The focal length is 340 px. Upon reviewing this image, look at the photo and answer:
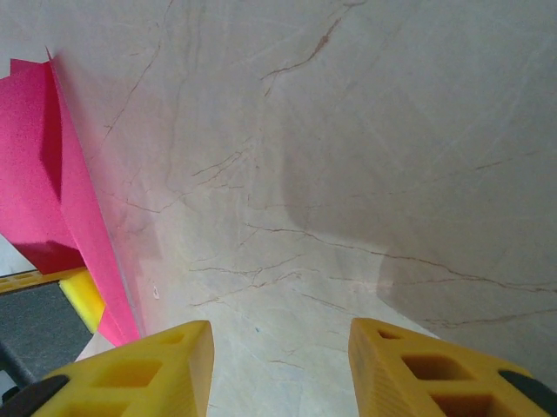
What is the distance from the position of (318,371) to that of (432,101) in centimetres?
10.2

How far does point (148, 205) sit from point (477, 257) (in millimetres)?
145

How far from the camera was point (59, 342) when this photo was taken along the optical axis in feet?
0.557

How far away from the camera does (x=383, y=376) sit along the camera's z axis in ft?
0.215

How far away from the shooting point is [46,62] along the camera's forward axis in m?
0.195

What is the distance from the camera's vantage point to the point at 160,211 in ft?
0.545

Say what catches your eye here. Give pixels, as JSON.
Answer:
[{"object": "paper plane", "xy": [39, 166]}]

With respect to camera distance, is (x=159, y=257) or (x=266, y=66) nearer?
(x=266, y=66)

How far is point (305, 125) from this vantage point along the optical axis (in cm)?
10.1

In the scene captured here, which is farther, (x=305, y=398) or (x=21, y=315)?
(x=21, y=315)

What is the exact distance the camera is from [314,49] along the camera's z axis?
0.303ft

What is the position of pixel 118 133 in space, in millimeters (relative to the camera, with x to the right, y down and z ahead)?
(-78, -38, 169)

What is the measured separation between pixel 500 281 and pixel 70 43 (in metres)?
0.212

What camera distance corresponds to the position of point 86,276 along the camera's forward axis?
0.188m

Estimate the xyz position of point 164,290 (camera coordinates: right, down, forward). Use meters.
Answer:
(-0.061, 0.044, 0.187)

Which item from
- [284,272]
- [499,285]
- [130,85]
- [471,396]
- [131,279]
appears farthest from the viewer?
[131,279]

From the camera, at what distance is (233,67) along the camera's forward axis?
11.2cm

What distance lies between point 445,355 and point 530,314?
0.086ft
